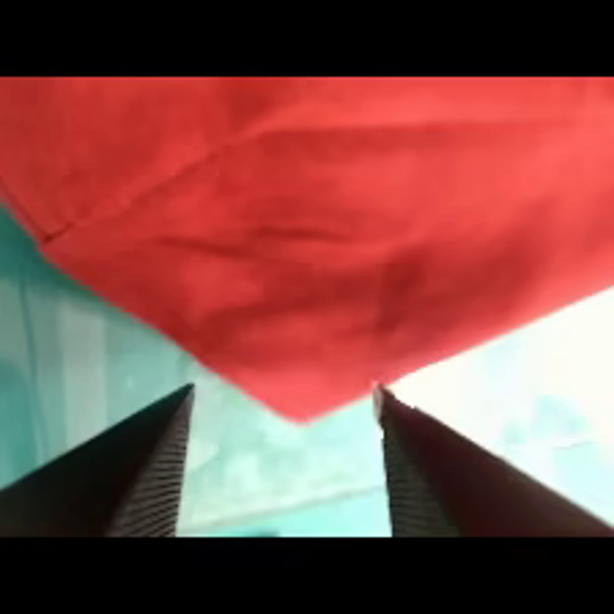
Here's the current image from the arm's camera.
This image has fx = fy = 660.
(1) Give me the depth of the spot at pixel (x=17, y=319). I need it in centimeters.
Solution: 18.1 centimeters
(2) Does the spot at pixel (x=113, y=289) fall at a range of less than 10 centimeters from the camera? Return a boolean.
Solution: False
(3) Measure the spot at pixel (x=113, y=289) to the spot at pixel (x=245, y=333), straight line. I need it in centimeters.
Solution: 4.3 centimeters
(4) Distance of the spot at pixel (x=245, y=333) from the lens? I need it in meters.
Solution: 0.205 meters
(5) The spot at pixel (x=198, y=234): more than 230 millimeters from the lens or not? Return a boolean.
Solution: False
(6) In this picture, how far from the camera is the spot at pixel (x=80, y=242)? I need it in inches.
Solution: 6.8 inches
